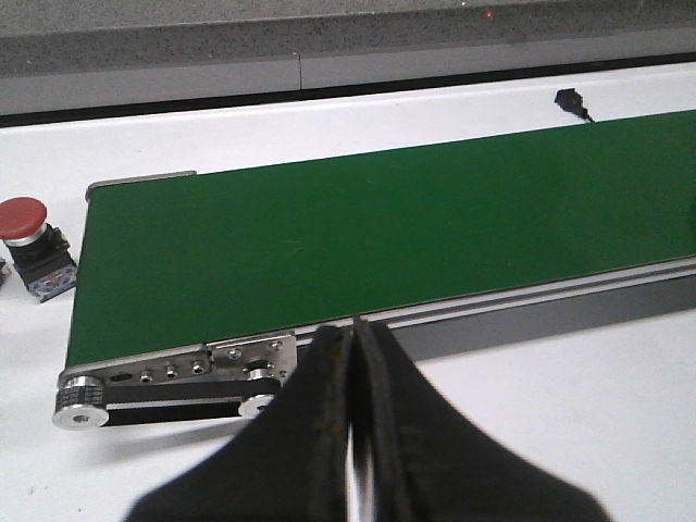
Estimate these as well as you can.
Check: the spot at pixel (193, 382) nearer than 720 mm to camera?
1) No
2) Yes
2
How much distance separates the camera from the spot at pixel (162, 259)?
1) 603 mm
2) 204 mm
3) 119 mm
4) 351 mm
4
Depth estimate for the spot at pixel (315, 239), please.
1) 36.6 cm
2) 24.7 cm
1
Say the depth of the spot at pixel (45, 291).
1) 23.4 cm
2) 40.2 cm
2
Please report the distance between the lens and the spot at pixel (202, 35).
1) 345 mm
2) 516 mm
2
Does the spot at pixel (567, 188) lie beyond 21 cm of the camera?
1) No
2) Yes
2
